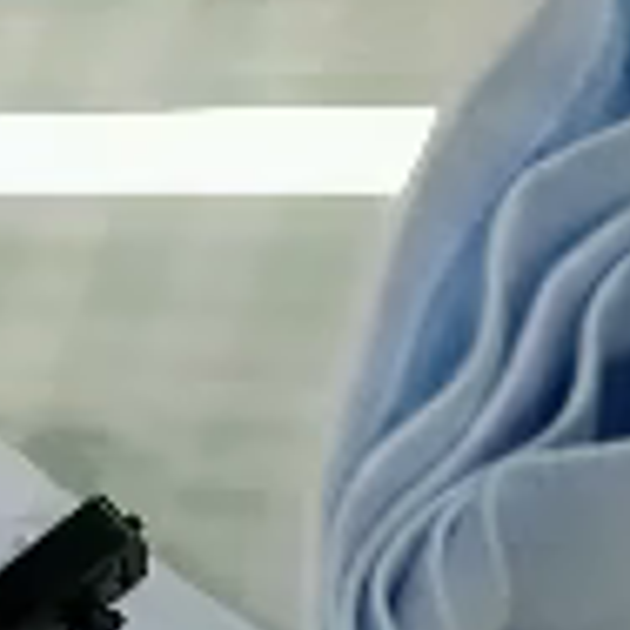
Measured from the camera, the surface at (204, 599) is 0.52 m away.
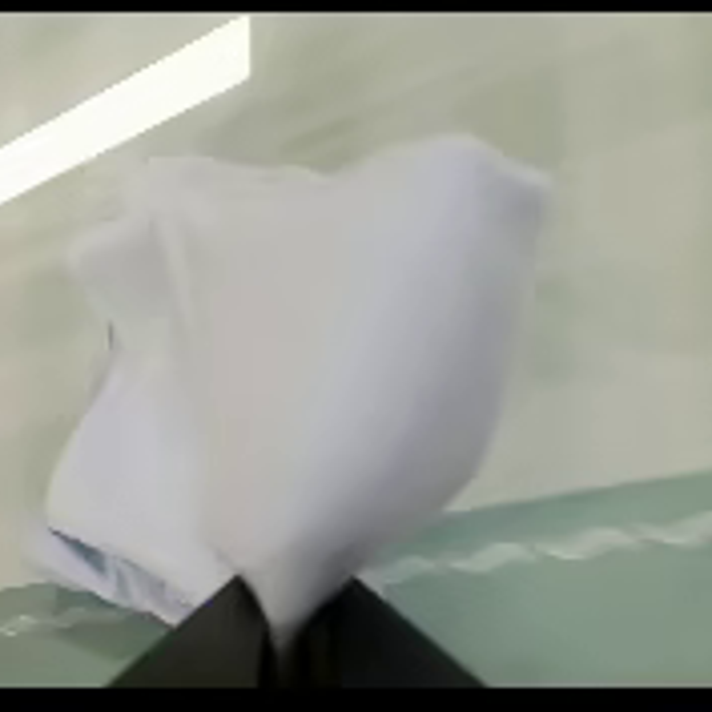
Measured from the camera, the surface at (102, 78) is 0.44 m away.
